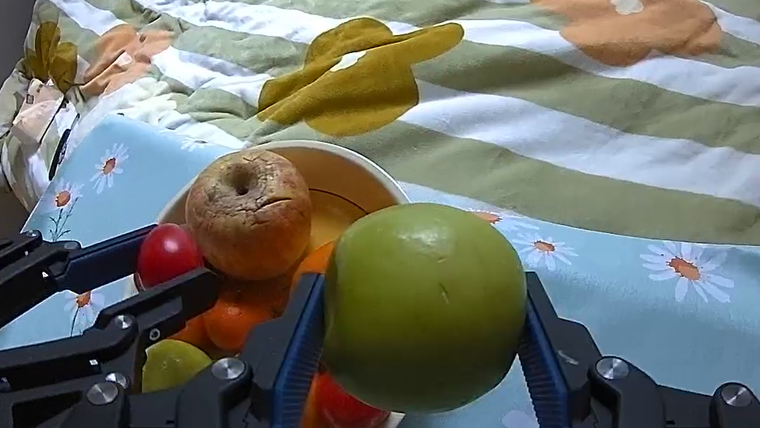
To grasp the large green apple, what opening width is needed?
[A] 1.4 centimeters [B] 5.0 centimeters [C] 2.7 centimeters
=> [B] 5.0 centimeters
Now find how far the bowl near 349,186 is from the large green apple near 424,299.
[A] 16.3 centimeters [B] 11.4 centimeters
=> [A] 16.3 centimeters
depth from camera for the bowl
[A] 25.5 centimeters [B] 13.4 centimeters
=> [A] 25.5 centimeters
